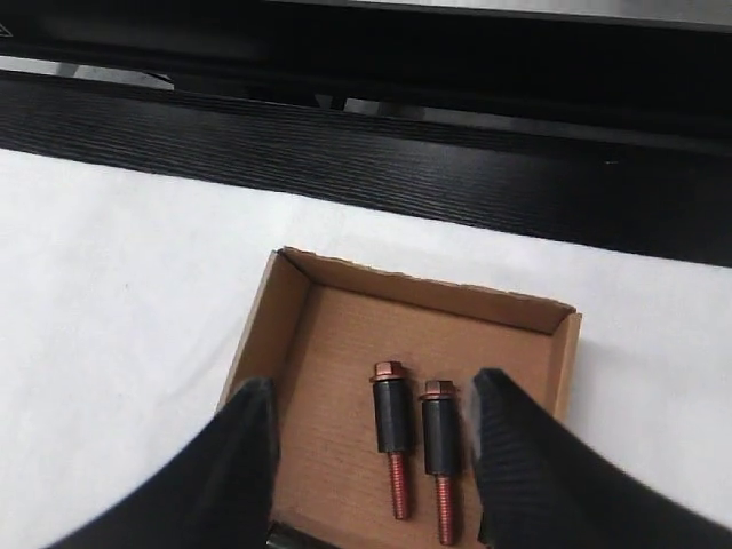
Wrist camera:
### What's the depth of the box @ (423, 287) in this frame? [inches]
Depth: 11 in.

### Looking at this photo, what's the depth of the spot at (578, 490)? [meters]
I'd say 0.07 m.

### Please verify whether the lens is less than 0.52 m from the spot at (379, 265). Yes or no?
yes

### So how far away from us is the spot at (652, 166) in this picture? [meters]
0.32 m.

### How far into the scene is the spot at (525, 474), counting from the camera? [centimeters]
Maybe 8 cm.

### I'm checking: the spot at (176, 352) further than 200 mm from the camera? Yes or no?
yes

